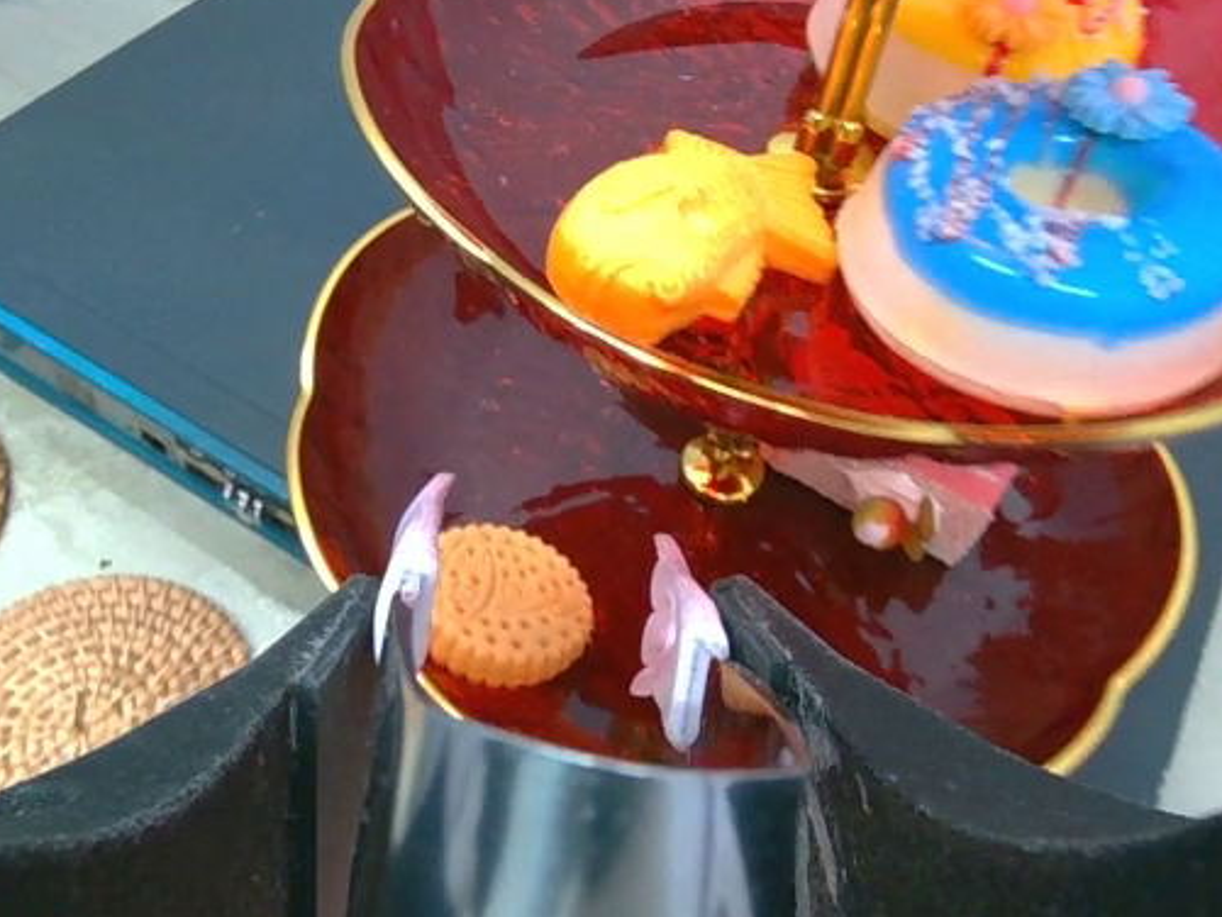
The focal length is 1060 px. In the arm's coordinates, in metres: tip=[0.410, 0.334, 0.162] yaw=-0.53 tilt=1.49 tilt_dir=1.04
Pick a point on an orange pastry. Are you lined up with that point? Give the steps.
Orange pastry: pixel (508, 642)
Where the gripper would land if lowered straight down: (525, 881)
Offset right in the picture ≈ -0.006 m
Offset up in the picture ≈ 0.042 m
Picture right, in the arm's axes = (cos(yaw), sin(yaw)) = (cos(-0.53), sin(-0.53)) = (0.863, -0.506)
Picture up, in the arm's axes = (-sin(yaw), cos(yaw)) = (0.506, 0.863)
Move = offset right × picture right + offset up × picture up = -0.006 × (0.863, -0.506) + 0.042 × (0.506, 0.863) = (0.016, 0.039) m
Target = tip + move = (0.410, 0.334) + (0.016, 0.039) = (0.426, 0.373) m
Length of the move = √(0.016² + 0.039²) = 0.042 m
Lined up (within 0.02 m)? 0.042 ≥ 0.02, so no
